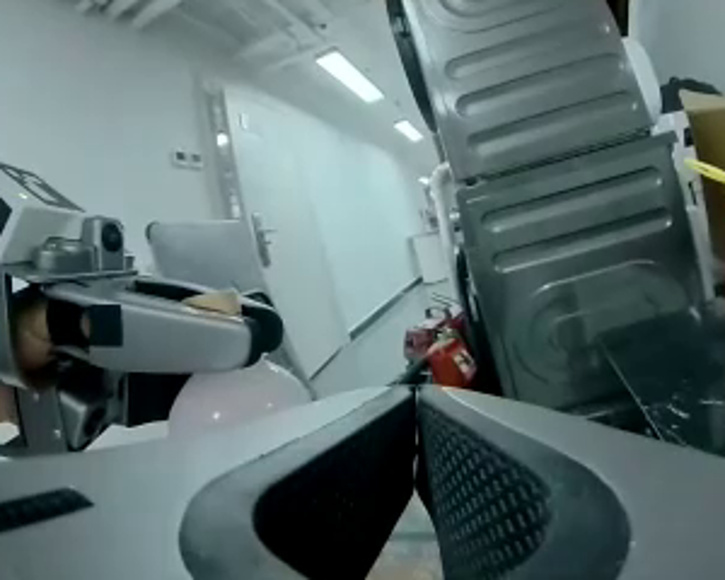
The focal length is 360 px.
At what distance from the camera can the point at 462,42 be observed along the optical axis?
2.261 feet

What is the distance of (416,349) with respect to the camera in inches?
55.76

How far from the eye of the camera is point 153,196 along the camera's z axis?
1725 millimetres

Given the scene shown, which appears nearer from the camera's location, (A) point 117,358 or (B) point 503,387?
(A) point 117,358

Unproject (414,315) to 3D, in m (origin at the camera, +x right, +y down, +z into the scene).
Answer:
(0.546, 0.279, 3.921)

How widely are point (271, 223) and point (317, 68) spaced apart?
1.554m

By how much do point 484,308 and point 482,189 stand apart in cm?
27.5

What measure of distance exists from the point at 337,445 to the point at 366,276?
3.779 metres

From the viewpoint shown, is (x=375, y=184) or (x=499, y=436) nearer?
(x=499, y=436)

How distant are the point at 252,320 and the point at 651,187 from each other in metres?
0.834

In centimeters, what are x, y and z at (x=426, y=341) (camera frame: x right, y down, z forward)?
(23.5, 19.8, 137.3)

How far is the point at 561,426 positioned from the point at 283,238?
2627 mm

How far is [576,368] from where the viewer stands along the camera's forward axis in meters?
0.776

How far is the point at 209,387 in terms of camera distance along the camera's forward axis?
0.172 m

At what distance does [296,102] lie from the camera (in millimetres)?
3095

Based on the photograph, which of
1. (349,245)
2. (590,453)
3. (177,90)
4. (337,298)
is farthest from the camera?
(349,245)

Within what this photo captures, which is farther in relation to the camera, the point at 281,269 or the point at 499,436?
the point at 281,269

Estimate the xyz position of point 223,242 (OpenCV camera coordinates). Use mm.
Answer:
(-724, -225, 1881)

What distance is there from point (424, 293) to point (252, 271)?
2976 mm

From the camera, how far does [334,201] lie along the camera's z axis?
348.7cm

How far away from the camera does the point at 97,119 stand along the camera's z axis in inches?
56.29

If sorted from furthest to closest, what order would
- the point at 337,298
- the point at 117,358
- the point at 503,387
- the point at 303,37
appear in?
1. the point at 337,298
2. the point at 303,37
3. the point at 503,387
4. the point at 117,358

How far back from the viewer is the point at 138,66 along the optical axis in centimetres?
161.8
